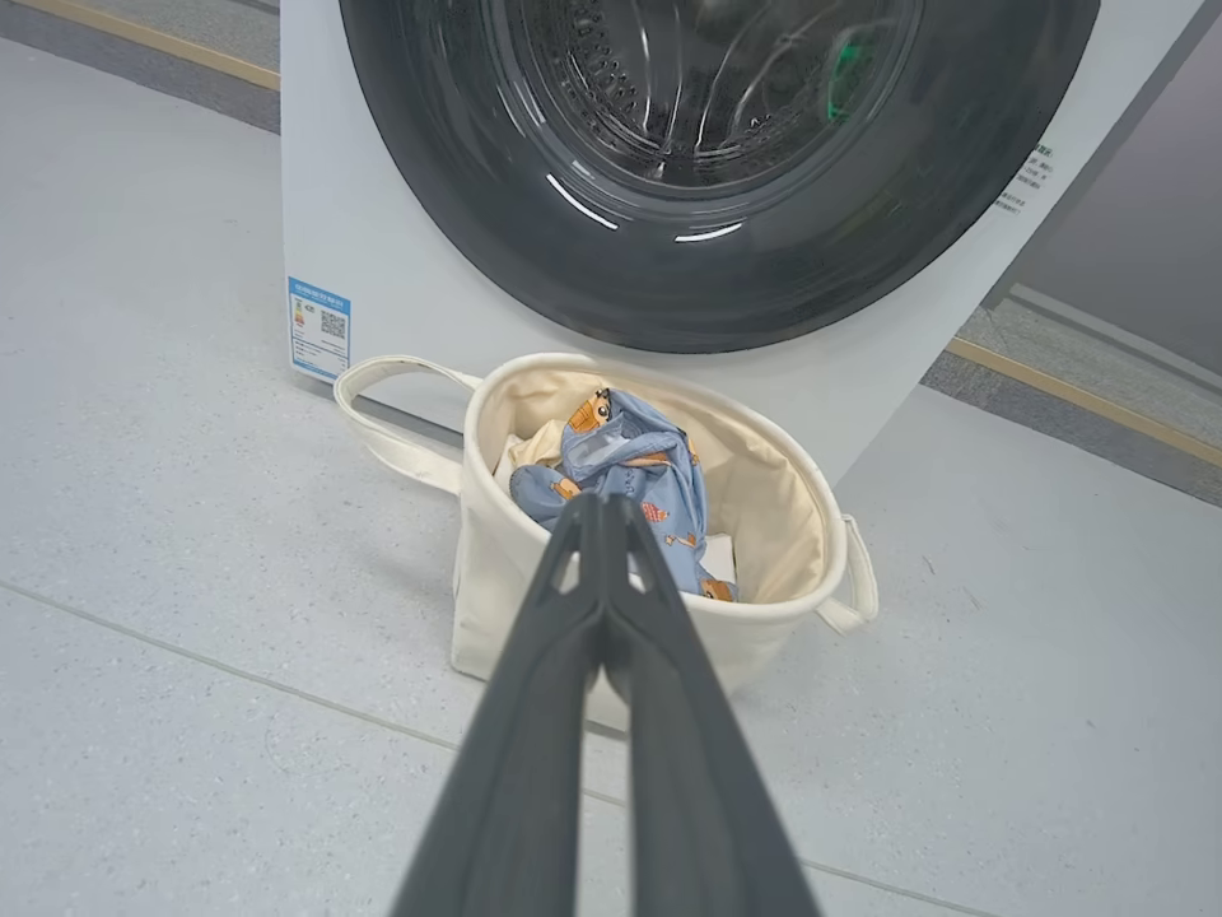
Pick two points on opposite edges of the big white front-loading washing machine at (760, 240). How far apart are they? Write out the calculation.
True span ≈ 65.2 cm
Edge pixels: (285, 240), (1027, 240)
Span in the image = 1027 - 285 = 742 px
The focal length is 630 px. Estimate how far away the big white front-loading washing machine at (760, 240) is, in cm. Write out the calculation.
Distance from the camera = focal length · true span / span in the image = 630 · 65.2 / 742 = 55.4 cm
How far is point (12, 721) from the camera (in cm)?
41.9
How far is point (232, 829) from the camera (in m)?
0.416
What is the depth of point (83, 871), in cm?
37.3
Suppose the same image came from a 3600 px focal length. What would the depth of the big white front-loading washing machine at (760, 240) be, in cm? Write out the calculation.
Distance from the camera = focal length · true span / span in the image = 3600 · 65.2 / 742 = 316.3 cm
